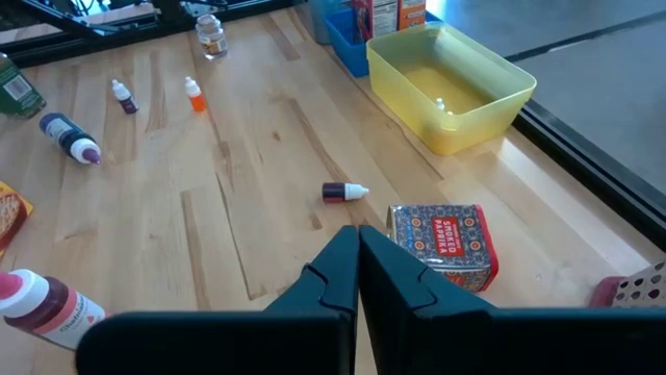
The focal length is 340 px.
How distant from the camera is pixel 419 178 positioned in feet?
1.239

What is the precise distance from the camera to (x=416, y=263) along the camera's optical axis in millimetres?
79

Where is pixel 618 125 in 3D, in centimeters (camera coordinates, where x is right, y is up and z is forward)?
(133.1, 29.0, 154.6)

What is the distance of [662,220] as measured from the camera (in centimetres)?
31.4

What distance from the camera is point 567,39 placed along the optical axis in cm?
203.7

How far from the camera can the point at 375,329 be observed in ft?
0.283

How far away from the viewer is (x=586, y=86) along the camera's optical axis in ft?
5.736

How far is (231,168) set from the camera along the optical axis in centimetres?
40.4

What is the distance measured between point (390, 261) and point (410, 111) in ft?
1.175

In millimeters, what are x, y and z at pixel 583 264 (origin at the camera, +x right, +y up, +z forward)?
(228, -68, 303)

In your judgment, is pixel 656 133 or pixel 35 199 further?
pixel 656 133

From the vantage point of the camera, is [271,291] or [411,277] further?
[271,291]

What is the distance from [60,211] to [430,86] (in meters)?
0.489

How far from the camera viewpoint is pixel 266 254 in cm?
32.8

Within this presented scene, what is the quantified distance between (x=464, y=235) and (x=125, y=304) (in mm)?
303

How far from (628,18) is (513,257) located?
2.781 meters
